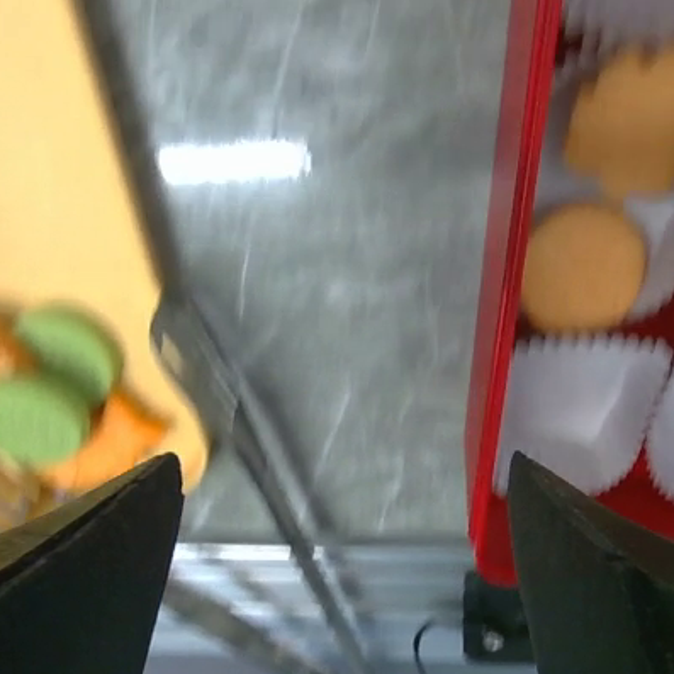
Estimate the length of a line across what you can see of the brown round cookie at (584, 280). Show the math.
Real size ~ 4.0 cm
Edge pixels: (584, 204), (584, 330)
Size in pixels = 330 - 204 = 126 px
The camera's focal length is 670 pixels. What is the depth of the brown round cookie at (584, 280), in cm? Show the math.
Distance = focal length * real size / size in pixels = 670 * 4.0 / 126 = 21.3 cm
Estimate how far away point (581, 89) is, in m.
0.18
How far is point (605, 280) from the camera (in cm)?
21.5
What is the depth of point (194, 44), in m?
0.20
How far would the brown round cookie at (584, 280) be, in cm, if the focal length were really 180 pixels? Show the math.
Distance = focal length * real size / size in pixels = 180 * 4.0 / 126 = 5.7 cm
